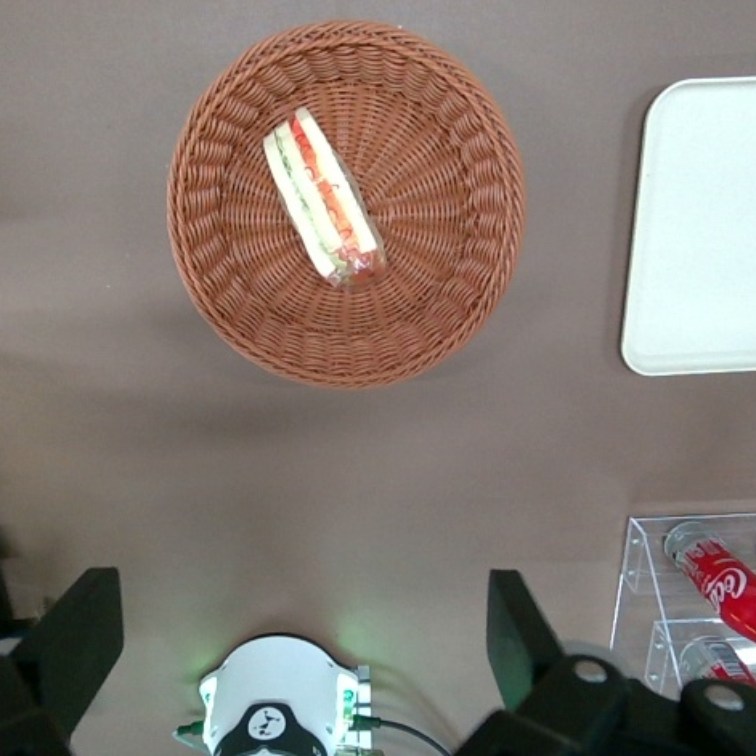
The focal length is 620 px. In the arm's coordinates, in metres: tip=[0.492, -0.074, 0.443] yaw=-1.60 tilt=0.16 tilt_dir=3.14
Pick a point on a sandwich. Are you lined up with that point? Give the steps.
Sandwich: at (323, 198)
Spot straight below the gripper: (337, 287)
Gap right in the image ≈ -0.007 m
Gap up in the image ≈ 0.083 m
Image right, in the arm's axes = (cos(yaw), sin(yaw)) = (cos(-1.60), sin(-1.60)) = (-0.029, -1.000)
Image up, in the arm's axes = (-sin(yaw), cos(yaw)) = (1.000, -0.029)
Move = gap right × image right + gap up × image up = -0.007 × (-0.029, -1.000) + 0.083 × (1.000, -0.029) = (0.083, 0.005) m
New position = tip + move = (0.492, -0.074) + (0.083, 0.005) = (0.575, -0.069) m
Length of the move = √(0.083² + 0.005²) = 0.083 m
Lined up (within 0.02 m)? 0.083 ≥ 0.02, so no
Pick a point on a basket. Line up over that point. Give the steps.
Basket: at (217, 275)
Spot straight below the gripper: (337, 287)
Gap right in the image ≈ -0.105 m
Gap up in the image ≈ 0.016 m
Image right, in the arm's axes = (cos(yaw), sin(yaw)) = (cos(-1.60), sin(-1.60)) = (-0.029, -1.000)
Image up, in the arm's axes = (-sin(yaw), cos(yaw)) = (1.000, -0.029)
Move = gap right × image right + gap up × image up = -0.105 × (-0.029, -1.000) + 0.016 × (1.000, -0.029) = (0.019, 0.105) m
New position = tip + move = (0.492, -0.074) + (0.019, 0.105) = (0.511, 0.031) m
Length of the move = √(0.019² + 0.105²) = 0.107 m
Lined up before moving (within 0.02 m)? 0.107 ≥ 0.02, so no
